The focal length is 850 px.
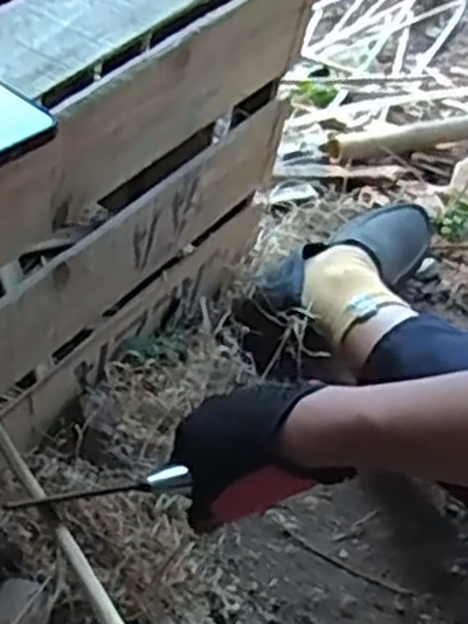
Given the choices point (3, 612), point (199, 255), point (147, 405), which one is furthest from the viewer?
point (199, 255)

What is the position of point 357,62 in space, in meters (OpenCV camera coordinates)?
(0.187, -0.380, 1.432)

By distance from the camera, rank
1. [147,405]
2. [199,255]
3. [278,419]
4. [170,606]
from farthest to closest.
[199,255]
[147,405]
[170,606]
[278,419]

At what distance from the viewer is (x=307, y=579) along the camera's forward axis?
724mm

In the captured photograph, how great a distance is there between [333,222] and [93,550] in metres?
0.594

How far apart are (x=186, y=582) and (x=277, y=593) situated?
0.079m

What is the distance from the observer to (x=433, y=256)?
1136mm

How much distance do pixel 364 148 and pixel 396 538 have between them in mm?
597

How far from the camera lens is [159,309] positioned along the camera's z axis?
0.851 meters

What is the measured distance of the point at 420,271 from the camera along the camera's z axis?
113.5 cm

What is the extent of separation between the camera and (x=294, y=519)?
772mm

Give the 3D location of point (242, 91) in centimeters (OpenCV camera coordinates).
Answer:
(0.5, -19.0, 79.1)

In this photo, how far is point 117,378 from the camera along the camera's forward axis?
31.07 inches

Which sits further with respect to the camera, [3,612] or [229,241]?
[229,241]

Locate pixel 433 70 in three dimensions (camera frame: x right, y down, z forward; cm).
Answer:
(31.4, -37.9, 149.5)

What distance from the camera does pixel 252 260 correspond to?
989 mm

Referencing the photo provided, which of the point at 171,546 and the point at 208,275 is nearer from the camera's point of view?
the point at 171,546

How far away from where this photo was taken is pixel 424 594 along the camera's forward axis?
2.411 ft

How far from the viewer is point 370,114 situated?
1315mm

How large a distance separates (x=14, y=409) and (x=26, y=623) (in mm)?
198

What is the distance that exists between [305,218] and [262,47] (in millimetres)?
335

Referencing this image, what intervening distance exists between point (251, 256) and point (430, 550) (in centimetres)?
38.8

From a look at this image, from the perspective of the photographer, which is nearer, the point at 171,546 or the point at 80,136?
the point at 80,136
